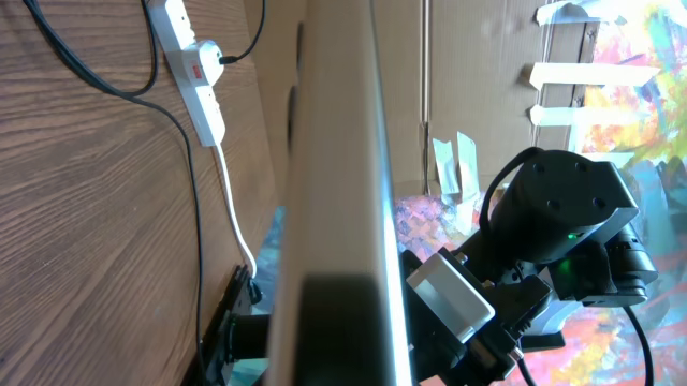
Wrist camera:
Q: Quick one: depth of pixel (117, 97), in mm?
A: 350mm
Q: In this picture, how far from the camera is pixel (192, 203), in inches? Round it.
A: 19in
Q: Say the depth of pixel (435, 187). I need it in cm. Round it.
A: 104cm
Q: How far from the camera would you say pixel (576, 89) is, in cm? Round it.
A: 93cm
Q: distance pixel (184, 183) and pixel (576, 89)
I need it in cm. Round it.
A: 100cm
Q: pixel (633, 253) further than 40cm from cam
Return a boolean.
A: false
